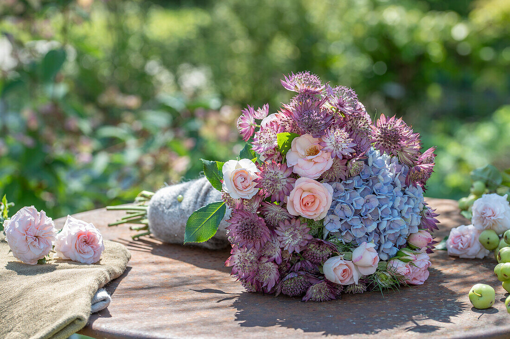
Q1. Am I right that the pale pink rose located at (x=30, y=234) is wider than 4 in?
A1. No

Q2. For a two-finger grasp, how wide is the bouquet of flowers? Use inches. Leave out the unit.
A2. 8.3

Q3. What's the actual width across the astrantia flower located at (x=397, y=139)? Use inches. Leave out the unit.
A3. 1.4

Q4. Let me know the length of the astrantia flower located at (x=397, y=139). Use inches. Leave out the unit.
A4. 2.1

